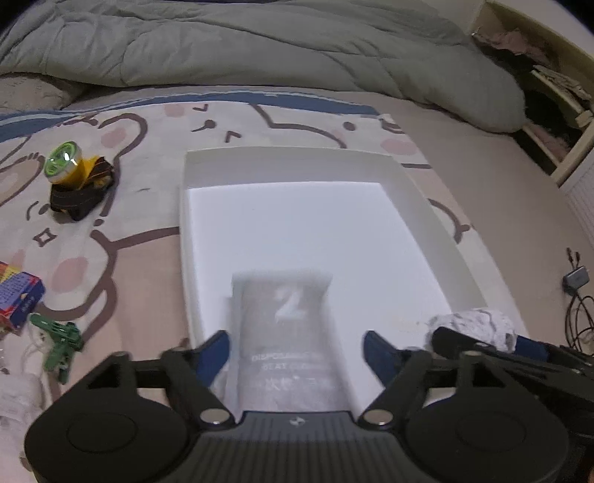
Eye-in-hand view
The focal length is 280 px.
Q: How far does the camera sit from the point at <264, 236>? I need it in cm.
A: 28.2
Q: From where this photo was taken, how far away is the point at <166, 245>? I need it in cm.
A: 25.0
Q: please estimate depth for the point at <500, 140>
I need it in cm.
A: 74.8
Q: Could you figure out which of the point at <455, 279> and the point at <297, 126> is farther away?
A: point at <297, 126>
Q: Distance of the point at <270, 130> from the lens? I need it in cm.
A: 38.4
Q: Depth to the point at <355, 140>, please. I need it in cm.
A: 43.3
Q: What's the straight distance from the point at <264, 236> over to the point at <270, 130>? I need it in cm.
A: 20.6
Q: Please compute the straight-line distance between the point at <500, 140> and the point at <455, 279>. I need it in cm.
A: 90.8
